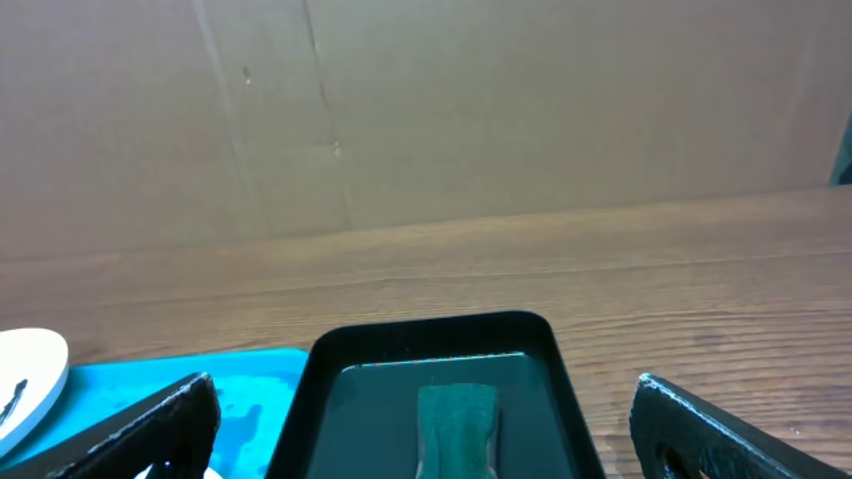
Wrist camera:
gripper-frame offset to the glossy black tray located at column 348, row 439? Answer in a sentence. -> It's 5.3 cm left, 18.2 cm down and 14.3 cm forward in the gripper's frame.
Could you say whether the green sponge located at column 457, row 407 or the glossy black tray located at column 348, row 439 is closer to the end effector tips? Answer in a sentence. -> Closest is the green sponge.
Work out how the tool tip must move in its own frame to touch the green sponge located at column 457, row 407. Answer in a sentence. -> Using the gripper's own axes, the move from the fingertips to the green sponge located at column 457, row 407 is 2.2 cm right, 14.9 cm down and 14.0 cm forward.
